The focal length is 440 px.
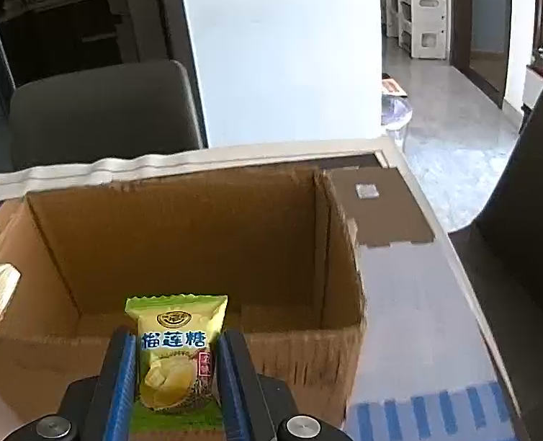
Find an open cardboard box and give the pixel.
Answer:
[343,305]

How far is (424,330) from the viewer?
1.250 feet

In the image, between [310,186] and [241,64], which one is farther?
[241,64]

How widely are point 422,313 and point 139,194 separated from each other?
0.274m

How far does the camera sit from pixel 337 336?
199mm

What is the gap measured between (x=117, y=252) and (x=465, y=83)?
317.2 centimetres

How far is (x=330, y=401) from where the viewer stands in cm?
23.7

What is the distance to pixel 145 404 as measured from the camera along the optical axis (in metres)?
0.107

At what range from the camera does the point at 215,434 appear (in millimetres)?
263

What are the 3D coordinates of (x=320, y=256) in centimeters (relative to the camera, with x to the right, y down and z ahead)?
(3.8, 2.7, 34.5)

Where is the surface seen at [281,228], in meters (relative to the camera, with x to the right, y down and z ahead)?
(0.008, 0.006, 0.341)

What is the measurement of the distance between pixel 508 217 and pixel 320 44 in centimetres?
83.8

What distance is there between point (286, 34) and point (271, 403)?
134.0 cm

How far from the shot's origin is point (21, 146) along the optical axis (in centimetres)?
74.1

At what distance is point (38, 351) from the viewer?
202 mm

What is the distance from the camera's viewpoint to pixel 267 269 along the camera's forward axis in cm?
36.6

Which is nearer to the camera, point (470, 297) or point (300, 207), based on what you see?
point (300, 207)

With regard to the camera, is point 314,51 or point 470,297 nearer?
point 470,297
